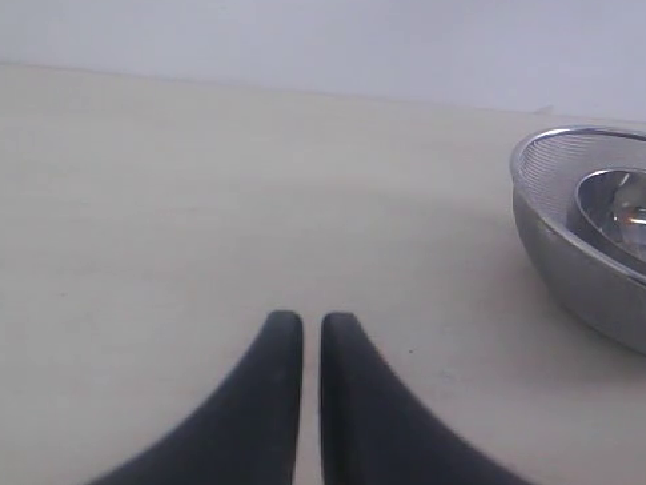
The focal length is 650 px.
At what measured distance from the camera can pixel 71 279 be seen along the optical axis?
1.268 feet

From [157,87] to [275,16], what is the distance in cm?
13.3

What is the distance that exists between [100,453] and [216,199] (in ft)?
0.730

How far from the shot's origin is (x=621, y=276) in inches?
13.44

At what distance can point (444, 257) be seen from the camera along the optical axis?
1.497 ft

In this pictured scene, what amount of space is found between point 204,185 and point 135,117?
0.128 metres

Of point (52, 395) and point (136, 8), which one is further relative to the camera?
point (136, 8)

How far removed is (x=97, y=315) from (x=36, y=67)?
375 millimetres

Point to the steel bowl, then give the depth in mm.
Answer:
(593,289), 366 mm

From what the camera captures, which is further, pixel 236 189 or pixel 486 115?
pixel 486 115

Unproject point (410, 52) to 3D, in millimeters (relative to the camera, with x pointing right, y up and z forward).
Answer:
(89, 192, 655)

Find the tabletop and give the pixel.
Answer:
(139, 209)

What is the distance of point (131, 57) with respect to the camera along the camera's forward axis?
2.102ft

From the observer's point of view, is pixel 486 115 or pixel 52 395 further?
pixel 486 115

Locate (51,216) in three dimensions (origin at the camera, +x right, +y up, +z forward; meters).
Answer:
(-0.180, 0.017, 0.436)

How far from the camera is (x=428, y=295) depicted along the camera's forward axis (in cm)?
42.0

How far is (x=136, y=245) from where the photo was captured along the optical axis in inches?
16.58

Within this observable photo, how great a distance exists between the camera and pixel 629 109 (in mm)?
715

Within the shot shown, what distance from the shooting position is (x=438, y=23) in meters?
0.637
